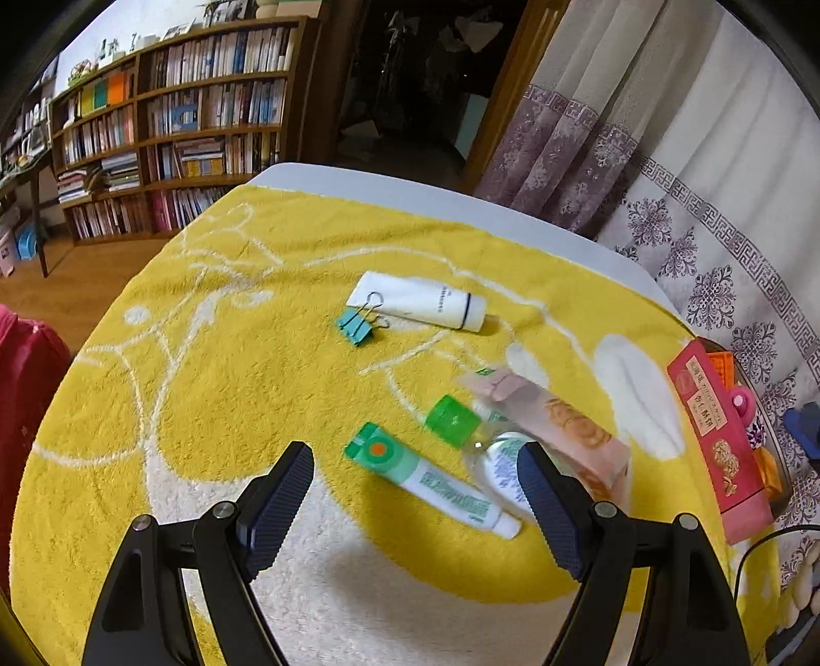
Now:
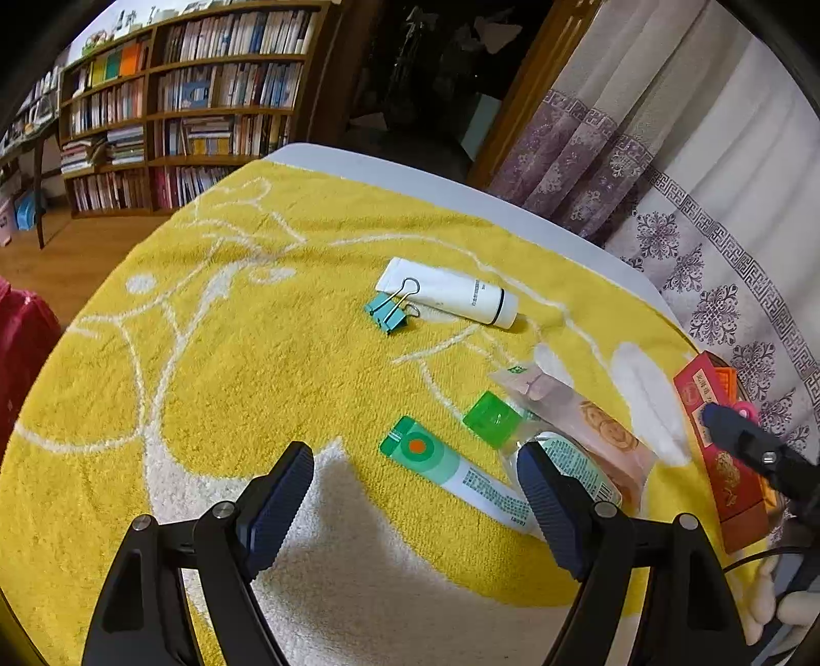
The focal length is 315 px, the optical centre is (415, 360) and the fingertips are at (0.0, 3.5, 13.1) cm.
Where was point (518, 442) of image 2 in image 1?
[479, 443]
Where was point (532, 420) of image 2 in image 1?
[498, 421]
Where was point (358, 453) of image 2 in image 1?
[325, 457]
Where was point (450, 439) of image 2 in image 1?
[413, 441]
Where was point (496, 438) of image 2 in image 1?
[456, 439]
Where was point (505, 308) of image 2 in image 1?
[472, 312]
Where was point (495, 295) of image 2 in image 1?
[461, 300]
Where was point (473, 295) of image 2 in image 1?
[439, 302]
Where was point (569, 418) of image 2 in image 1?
[534, 417]
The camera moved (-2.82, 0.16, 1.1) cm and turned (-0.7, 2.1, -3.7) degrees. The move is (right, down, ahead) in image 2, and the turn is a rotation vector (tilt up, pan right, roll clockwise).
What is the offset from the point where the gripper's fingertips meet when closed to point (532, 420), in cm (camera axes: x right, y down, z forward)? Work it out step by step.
Same point in image 1: (498, 421)
Lens distortion: too large to triangulate
Depth by eye: about 16.5 cm
Right of the camera: about 6.6 cm
Down from the camera: about 3.3 cm
Offset = (right, down, depth) - fingertips = (6.6, 3.3, 16.5) - (0.0, 3.5, 13.1) = (6.6, -0.2, 3.4) cm
Would the fingertips close on that exact spot? no
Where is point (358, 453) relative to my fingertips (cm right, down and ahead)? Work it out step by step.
Same point in image 1: (325, 457)
Lens distortion: too large to triangulate
Depth by eye: about 13.8 cm
Right of the camera: about -2.6 cm
Down from the camera: about 4.2 cm
Offset = (right, down, depth) - fingertips = (-2.6, 4.2, 13.8) - (0.0, 3.5, 13.1) = (-2.6, 0.7, 0.7) cm
Would the fingertips close on that exact spot? maybe
